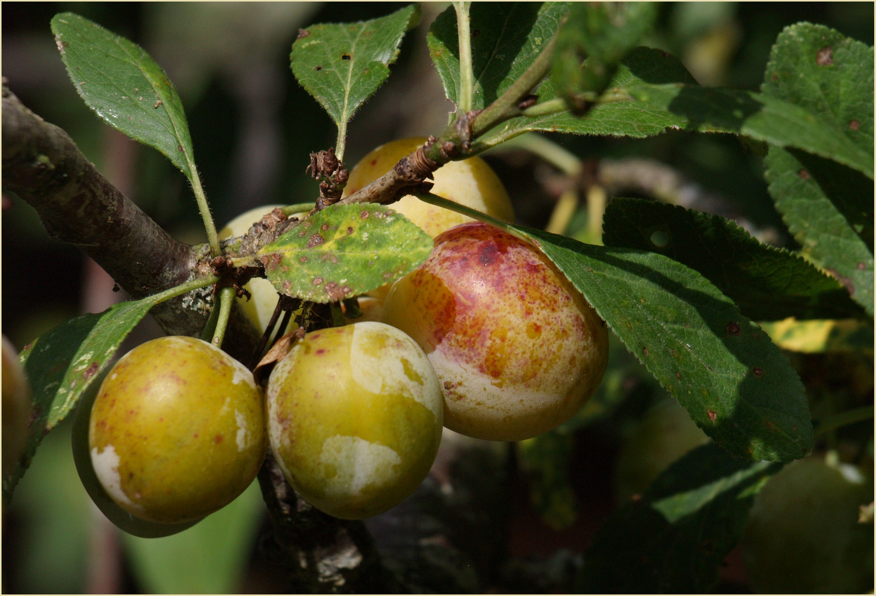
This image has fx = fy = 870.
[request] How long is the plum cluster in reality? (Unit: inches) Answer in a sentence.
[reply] It measures roughly 3.2 inches.
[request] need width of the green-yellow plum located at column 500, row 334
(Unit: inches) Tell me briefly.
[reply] 1.4 inches
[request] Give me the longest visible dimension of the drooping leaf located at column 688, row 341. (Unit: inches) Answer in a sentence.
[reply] It's 3.1 inches long.
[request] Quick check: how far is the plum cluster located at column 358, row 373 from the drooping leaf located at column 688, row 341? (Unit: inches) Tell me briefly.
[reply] Straight line: 2.2 inches.
